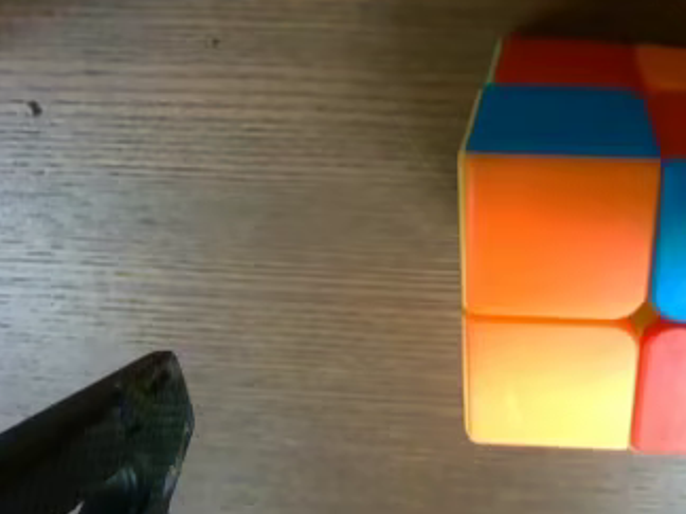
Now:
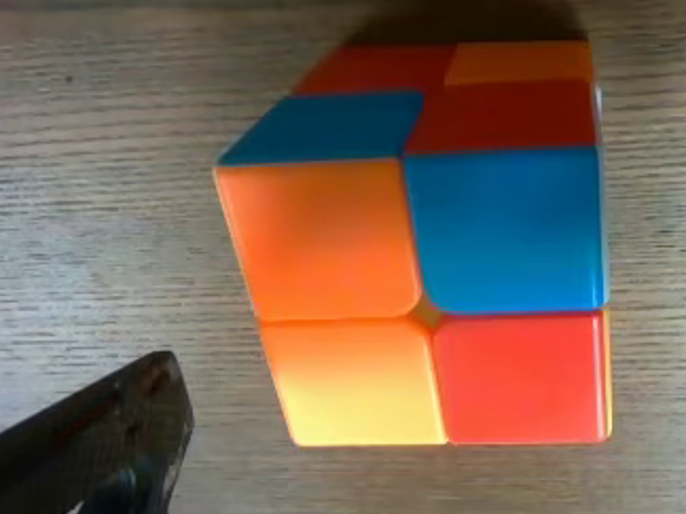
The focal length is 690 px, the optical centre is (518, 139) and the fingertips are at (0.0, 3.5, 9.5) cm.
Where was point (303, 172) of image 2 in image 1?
[561, 166]
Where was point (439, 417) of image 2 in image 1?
[628, 423]
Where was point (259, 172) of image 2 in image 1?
[513, 162]
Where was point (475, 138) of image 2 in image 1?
out of view
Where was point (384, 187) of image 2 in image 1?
[640, 188]
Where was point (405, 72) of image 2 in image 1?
[602, 70]
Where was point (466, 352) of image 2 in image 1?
[676, 359]
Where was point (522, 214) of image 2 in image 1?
out of view
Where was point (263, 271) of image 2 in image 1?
[490, 263]
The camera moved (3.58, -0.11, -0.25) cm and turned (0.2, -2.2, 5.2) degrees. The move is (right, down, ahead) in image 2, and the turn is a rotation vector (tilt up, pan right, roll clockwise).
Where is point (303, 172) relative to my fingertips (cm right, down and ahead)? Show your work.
Match in image 1: (561, 166)
Lens distortion: small
With the camera's turn undone = (561, 166) rotated by (-0.2, 2.2, -5.2) degrees = (590, 163)
Parallax in x = 590 - 303 = 287 px
Pixels from centre = 590 - 518 = 72 px
Depth = (focal length * move right - pixels from centre * move ahead) / parallax = (690 * 3.58 - 72 * (-0.25)) / 287 = (2470.2 - (-18)) / 287 = 2488.2 / 287 = 8.7 cm
Right of the camera = (x - centre x) * depth / focal length = (303 - 518) * 8.7 / 690 = -2.7 cm
Down from the camera = (y - centre y) * depth / focal length = (172 - 139) * 8.7 / 690 = 0.4 cm
From the fingertips = (right, down, depth) - fingertips = (-2.7, 0.4, 8.7) - (0.0, 3.5, 9.5) = (-2.7, -3.1, -0.8) cm
Between the fingers? no
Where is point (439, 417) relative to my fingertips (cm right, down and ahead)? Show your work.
Match in image 1: (628, 423)
Lens distortion: small
With the camera's turn undone = (628, 423) rotated by (-0.2, 2.2, -5.2) degrees = (681, 416)
Parallax in x = 681 - 439 = 242 px
Pixels from centre = 681 - 518 = 163 px
Depth = (focal length * move right - pixels from centre * move ahead) / parallax = (690 * 3.58 - 163 * (-0.25)) / 242 = (2470.2 - (-40.75)) / 242 = 2510.95 / 242 = 10.4 cm
Right of the camera = (x - centre x) * depth / focal length = (439 - 518) * 10.4 / 690 = -1.2 cm
Down from the camera = (y - centre y) * depth / focal length = (417 - 139) * 10.4 / 690 = 4.2 cm
From the fingertips = (right, down, depth) - fingertips = (-1.2, 4.2, 10.4) - (0.0, 3.5, 9.5) = (-1.2, 0.7, 0.9) cm
Between the fingers? maybe
